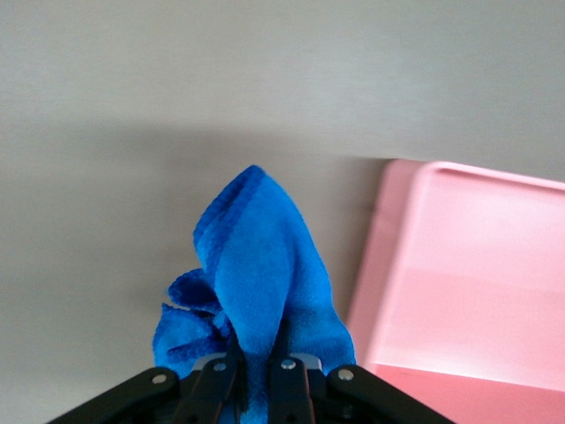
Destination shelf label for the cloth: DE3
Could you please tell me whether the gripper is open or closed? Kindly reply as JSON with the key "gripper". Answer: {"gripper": "closed"}
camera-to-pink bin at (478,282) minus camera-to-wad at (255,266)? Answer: 21.1 cm.
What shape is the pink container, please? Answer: Rectangular with rounded corners
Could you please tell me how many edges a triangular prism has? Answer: Nine edges
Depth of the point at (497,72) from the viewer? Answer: 29.3 cm.
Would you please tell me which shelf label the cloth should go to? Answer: Shelf DE3
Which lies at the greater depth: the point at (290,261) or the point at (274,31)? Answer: The point at (274,31).
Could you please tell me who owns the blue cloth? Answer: I can't tell from the photo who owns the blue cloth.
